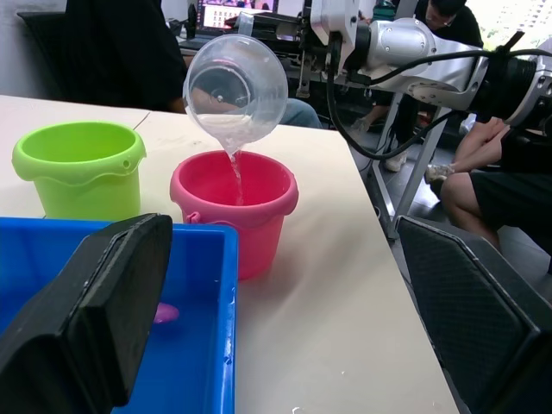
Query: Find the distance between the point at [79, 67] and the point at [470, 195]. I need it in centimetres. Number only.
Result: 119.2
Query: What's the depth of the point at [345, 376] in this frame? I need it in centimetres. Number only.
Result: 25.2
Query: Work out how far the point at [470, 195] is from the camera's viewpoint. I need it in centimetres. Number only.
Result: 108.6
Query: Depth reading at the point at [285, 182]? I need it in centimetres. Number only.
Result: 31.4
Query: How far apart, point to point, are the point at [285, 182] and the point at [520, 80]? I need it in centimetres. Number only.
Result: 24.1
